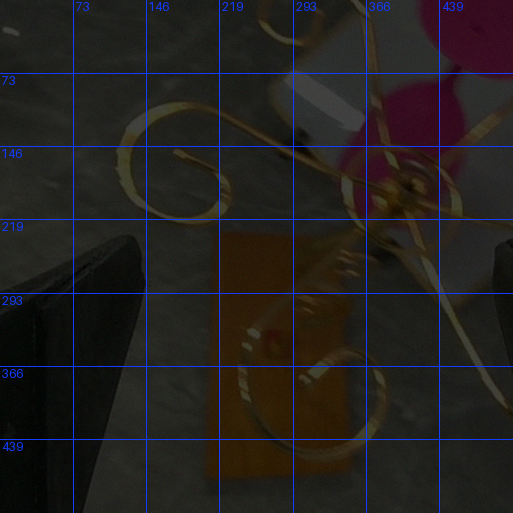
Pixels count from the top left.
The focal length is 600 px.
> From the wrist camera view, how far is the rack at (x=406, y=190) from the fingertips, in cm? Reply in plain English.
It measures 12.9 cm.
